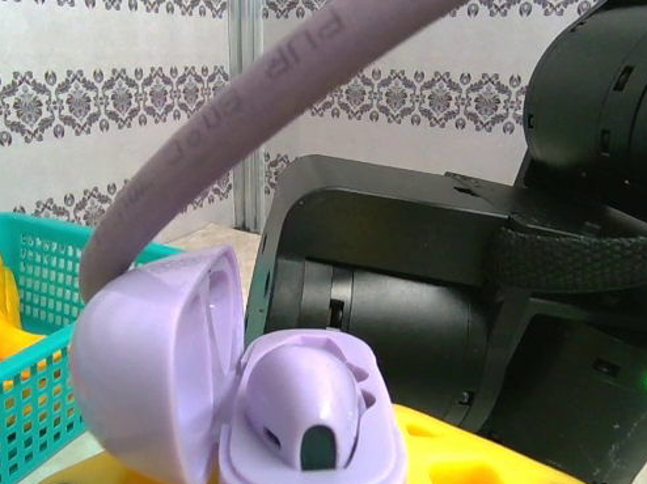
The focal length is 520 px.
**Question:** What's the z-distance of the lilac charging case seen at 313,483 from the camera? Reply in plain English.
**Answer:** I'd estimate 4.8 cm.

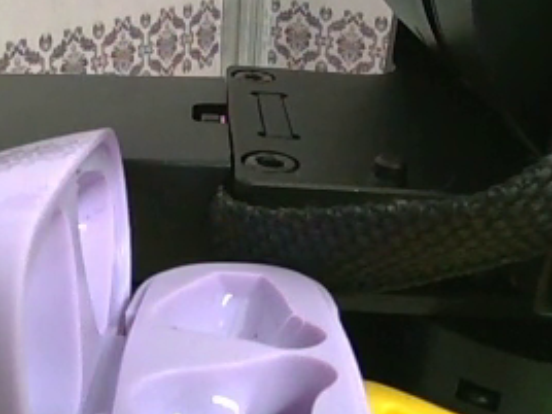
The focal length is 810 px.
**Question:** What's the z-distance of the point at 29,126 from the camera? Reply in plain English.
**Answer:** I'd estimate 10.9 cm.

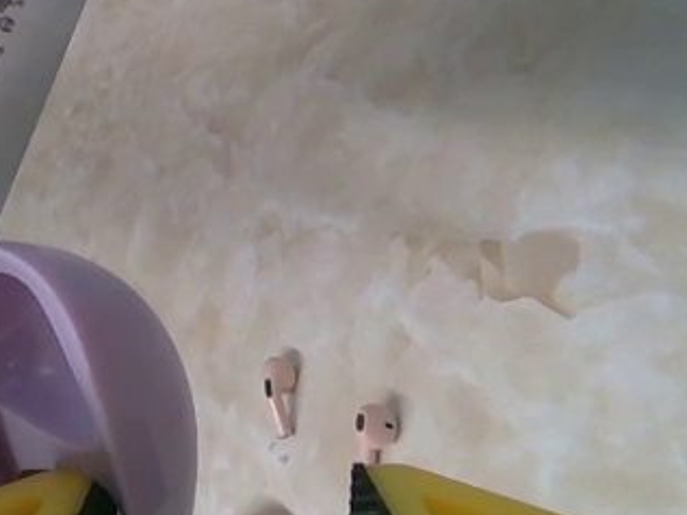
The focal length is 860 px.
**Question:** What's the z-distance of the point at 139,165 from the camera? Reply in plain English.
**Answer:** I'd estimate 52.3 cm.

